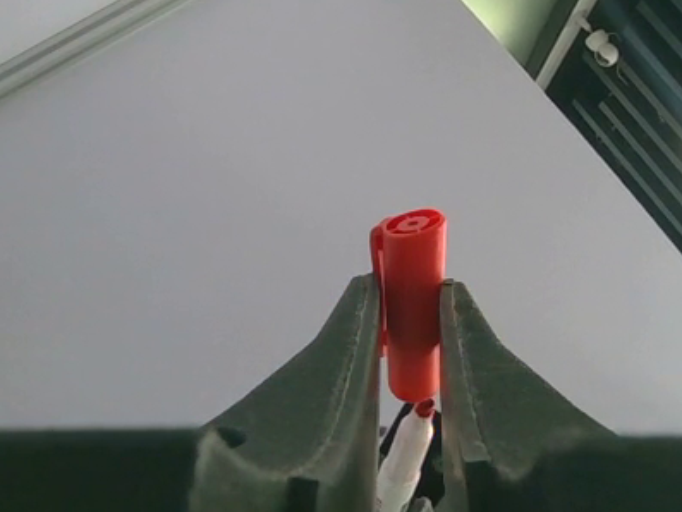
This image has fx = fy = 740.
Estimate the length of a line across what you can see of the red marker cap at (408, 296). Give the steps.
True span ≈ 4.0 cm
Opposite edges: (408, 212), (408, 401)
Span in pixels = 401 − 212 = 189 px
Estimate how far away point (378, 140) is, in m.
0.948
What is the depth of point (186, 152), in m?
0.910
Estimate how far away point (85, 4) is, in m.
0.889
